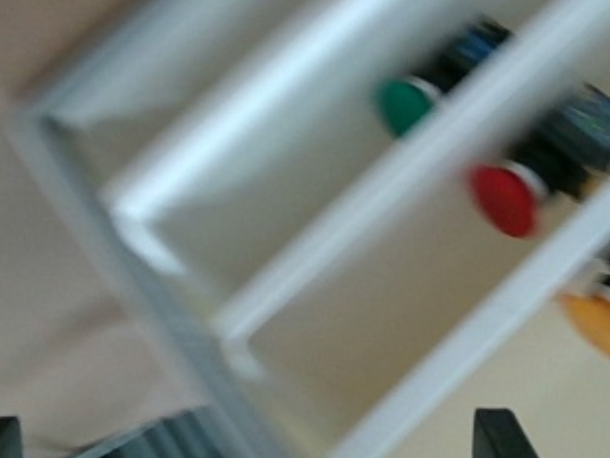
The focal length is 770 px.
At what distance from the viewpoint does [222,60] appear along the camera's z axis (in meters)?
0.37

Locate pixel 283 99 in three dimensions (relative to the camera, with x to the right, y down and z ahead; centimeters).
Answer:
(-1.0, -6.0, 34.7)

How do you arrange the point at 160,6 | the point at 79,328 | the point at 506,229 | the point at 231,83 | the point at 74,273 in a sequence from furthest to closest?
the point at 79,328 → the point at 74,273 → the point at 506,229 → the point at 160,6 → the point at 231,83

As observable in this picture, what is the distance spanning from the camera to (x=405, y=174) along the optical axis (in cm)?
30.6

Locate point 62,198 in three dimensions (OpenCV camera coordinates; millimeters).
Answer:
(-105, -14, 331)

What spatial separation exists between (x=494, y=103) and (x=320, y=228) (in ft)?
0.29

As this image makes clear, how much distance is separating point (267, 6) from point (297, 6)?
1.4 cm

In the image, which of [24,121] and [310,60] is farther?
[24,121]

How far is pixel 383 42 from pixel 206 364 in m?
0.17

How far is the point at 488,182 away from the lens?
36.8cm

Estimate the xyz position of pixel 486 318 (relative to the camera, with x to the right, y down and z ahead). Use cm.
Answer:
(6.1, 3.0, 26.4)

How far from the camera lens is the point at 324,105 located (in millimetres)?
370

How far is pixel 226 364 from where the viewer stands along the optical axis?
304 mm

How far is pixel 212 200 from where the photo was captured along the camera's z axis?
1.160 ft

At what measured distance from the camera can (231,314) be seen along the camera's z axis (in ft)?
1.01

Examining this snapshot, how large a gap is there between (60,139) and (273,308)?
0.13m

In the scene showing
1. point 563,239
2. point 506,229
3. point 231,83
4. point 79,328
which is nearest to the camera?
point 563,239

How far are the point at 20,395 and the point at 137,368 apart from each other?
0.352 ft

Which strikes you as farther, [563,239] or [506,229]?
[506,229]

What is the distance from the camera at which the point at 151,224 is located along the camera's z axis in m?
0.33

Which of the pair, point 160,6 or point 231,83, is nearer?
point 231,83

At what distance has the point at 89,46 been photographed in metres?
0.36

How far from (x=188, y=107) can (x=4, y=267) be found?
6.47 inches
